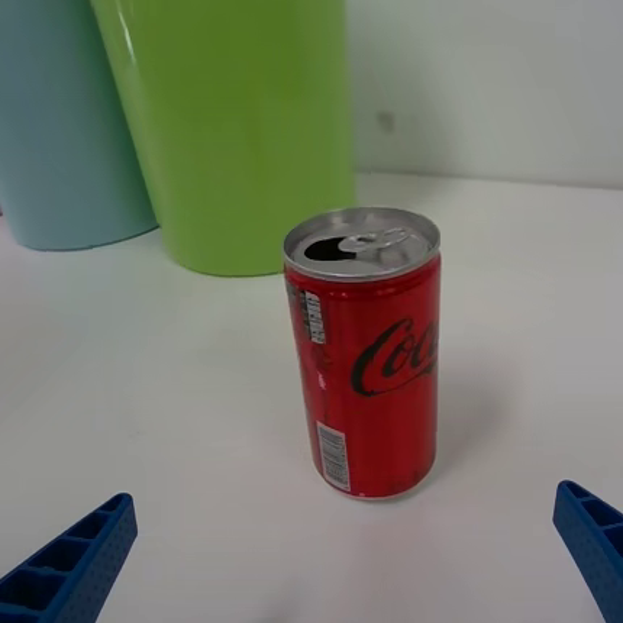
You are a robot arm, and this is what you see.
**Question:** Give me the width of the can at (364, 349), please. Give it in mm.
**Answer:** 49 mm

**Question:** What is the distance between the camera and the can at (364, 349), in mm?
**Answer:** 179 mm

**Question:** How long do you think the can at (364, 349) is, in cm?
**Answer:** 10.9 cm

